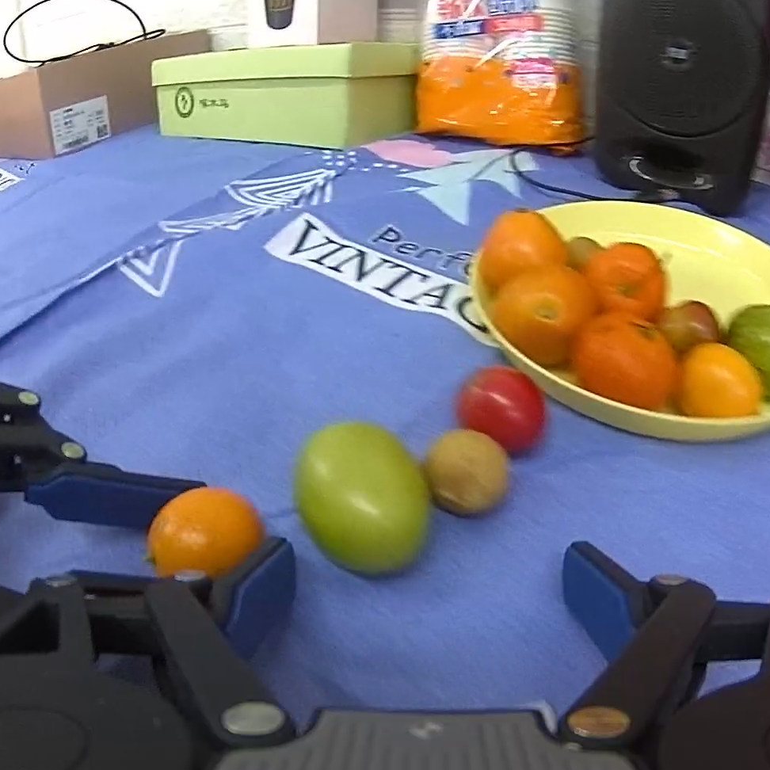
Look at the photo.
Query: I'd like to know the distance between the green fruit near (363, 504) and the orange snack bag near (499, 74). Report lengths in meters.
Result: 0.385 m
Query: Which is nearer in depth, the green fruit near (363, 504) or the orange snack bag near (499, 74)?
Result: the green fruit
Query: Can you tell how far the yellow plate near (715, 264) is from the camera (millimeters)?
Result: 283 mm
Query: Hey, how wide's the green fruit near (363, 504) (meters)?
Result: 0.033 m
